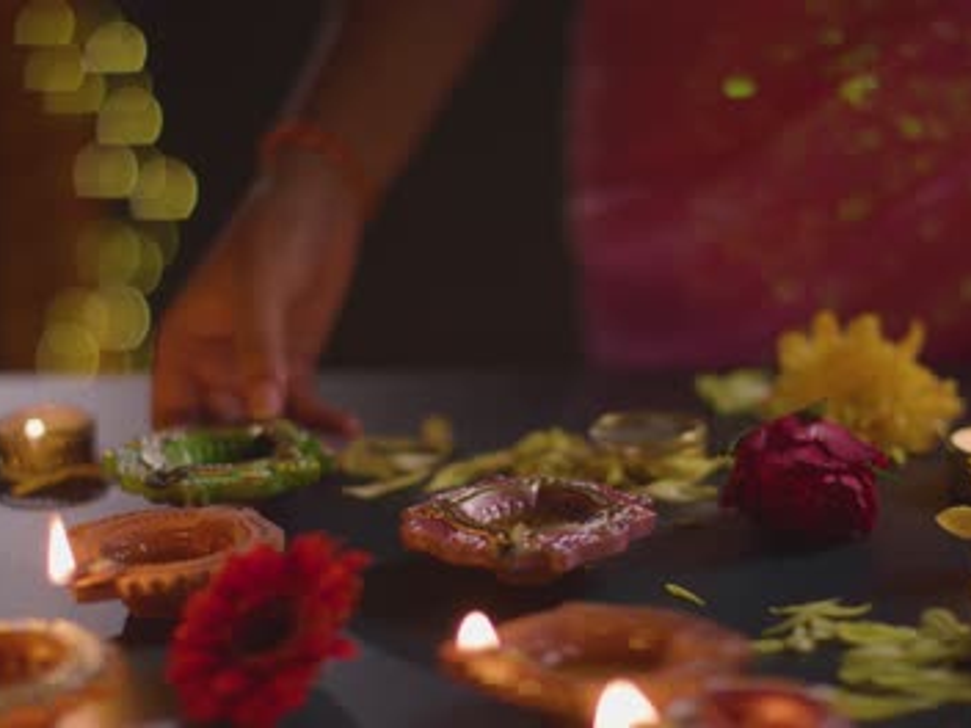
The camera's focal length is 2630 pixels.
Prompt: Please tell me how long the decorated diya near (594, 654) is. (Unit: inches) A rough figure will do. Reply in plain English.
Response: Physically, the decorated diya near (594, 654) is about 3 in in length.

Prompt: Estimate the camera's range to the yellow marigold flower near (864, 384). (Unit: inches) A rough figure will do. Reply in plain English.
Response: The yellow marigold flower near (864, 384) lies at roughly 36 in from the camera.

Prompt: Please, the length of the clay diya lamp near (528, 525)? (Unit: inches) A rough figure will do. Reply in plain English.
Response: The object referred to as the clay diya lamp near (528, 525) is roughly 3 in long.

Prompt: Give the depth of the clay diya lamp near (528, 525) relative to the camera. (Unit: inches) A rough figure will do. Reply in plain English.
Response: From the lens, the clay diya lamp near (528, 525) is about 33 in away.

Prompt: What's the distance to the red thread bracelet near (326, 153) from the camera position? (Unit: inches) A rough figure will do. Reply in plain English.
Response: The red thread bracelet near (326, 153) has a depth from the camera of 42 in.

